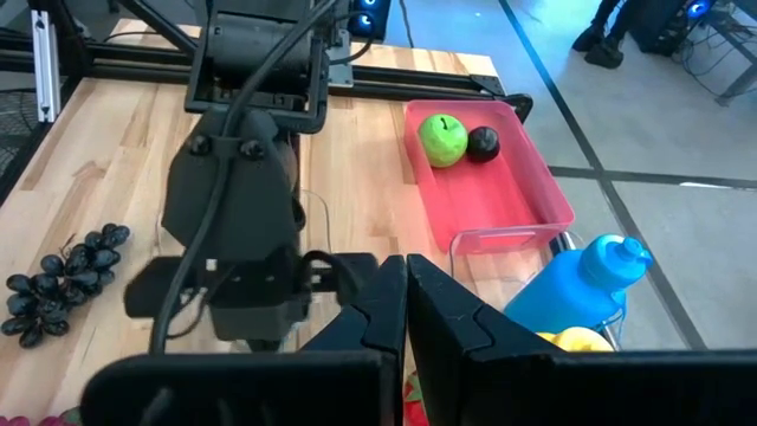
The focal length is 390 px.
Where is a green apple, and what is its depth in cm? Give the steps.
Position in the image: (442, 131)
Opposite edges: (435, 115), (454, 162)
Size in the image = sqrt((454 - 435)**2 + (162 - 115)**2) = 51 px
Physical size ~ 7.7 cm
Depth = focal length * physical size / size in the image = 390 * 7.7 / 51 = 58.9 cm
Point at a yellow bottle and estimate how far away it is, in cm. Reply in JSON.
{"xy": [580, 339], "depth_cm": 27.9}
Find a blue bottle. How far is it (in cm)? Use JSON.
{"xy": [574, 295], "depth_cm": 36.1}
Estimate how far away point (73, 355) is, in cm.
38.3
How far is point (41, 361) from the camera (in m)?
0.375
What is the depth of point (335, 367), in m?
0.034
